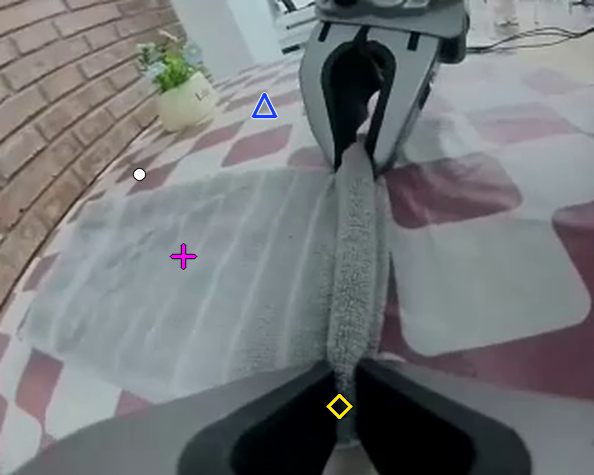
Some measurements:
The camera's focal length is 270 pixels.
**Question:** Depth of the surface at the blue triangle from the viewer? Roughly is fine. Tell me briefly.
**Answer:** Roughly 42 cm.

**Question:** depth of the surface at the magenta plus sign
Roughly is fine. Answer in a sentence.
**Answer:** It's roughly 21 cm from the lens.

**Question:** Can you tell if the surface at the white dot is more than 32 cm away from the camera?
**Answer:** yes

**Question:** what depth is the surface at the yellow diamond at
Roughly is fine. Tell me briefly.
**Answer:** Around 8 cm.

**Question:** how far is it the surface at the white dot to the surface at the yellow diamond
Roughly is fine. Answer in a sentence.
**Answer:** My estimate is 46 cm.

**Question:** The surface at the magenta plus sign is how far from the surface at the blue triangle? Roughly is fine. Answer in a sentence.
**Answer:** My estimate is 31 cm.

